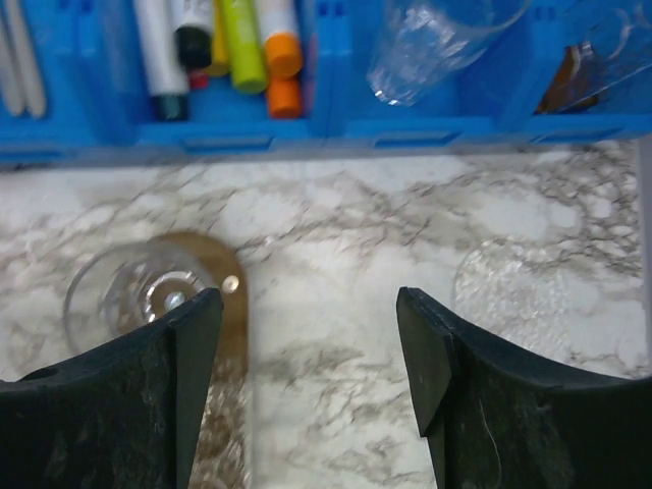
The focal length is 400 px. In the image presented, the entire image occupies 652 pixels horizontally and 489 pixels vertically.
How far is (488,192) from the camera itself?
0.38 metres

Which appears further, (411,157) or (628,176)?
(628,176)

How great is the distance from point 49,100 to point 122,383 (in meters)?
0.35

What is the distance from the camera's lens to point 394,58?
0.965ft

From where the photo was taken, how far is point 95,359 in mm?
83

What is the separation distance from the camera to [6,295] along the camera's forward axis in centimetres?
31.8

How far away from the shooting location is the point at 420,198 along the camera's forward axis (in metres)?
0.37

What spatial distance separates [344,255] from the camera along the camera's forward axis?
0.36m

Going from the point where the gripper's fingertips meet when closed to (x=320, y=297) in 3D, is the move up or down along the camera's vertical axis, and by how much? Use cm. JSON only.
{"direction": "down", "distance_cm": 2.7}

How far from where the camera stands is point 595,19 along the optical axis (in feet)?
1.00

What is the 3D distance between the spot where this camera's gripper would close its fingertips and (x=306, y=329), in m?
0.21

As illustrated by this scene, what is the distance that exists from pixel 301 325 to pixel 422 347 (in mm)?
244

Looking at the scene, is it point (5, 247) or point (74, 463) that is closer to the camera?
point (74, 463)

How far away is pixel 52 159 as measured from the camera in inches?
12.12

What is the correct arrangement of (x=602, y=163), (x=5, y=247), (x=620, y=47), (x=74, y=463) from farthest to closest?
(x=602, y=163) > (x=5, y=247) > (x=620, y=47) > (x=74, y=463)

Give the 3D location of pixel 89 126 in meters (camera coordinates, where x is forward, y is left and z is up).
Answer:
(0.270, 0.163, 0.081)

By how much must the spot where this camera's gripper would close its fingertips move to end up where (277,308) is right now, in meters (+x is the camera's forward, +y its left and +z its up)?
(0.199, 0.037, -0.035)

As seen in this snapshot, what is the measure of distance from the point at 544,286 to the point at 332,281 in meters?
0.21

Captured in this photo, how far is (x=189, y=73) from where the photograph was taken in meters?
0.33

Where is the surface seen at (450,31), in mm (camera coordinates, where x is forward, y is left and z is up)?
(243, -75, 131)

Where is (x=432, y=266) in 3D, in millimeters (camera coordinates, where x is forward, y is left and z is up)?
(370, -96, -18)

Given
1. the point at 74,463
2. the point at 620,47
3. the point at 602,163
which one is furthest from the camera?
the point at 602,163

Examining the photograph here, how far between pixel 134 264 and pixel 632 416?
0.25m

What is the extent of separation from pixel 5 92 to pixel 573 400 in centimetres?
41.8

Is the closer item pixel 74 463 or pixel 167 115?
pixel 74 463

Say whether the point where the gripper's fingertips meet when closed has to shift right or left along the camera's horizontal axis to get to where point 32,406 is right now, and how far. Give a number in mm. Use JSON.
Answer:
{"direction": "left", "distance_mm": 31}

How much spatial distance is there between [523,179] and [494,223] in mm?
54
